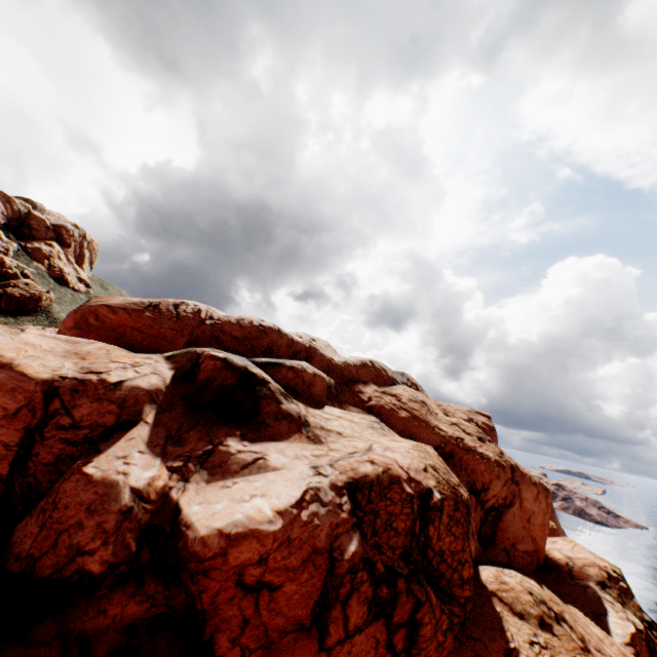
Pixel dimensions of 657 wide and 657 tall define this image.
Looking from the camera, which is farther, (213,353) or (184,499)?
(213,353)

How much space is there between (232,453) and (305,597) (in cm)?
741

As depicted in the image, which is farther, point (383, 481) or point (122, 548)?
point (383, 481)

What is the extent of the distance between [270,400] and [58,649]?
43.6ft

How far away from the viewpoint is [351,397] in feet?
98.9

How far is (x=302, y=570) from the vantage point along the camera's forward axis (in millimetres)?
12766

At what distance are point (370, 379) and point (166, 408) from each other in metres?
19.8

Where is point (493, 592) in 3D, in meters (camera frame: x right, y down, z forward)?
(9.50, 15.24, 18.94)

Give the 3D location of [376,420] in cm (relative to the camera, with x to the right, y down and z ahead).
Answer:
(406, 781, 2791)

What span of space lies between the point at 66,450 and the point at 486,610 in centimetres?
2304

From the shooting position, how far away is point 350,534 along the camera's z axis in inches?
565

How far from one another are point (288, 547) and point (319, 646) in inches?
137

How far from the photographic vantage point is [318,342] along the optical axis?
42656 mm

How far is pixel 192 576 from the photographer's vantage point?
1161 cm

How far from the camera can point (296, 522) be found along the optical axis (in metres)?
13.0

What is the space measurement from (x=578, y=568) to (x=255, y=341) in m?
37.2

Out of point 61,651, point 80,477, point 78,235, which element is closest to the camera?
point 61,651

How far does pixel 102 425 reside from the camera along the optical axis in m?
16.5

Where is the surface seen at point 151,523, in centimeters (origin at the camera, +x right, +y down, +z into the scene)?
(-732, 804, 1357)

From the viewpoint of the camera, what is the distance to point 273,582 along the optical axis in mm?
12289

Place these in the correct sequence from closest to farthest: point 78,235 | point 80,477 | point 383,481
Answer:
point 80,477 < point 383,481 < point 78,235

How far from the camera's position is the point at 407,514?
1562 cm

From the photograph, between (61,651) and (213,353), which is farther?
(213,353)
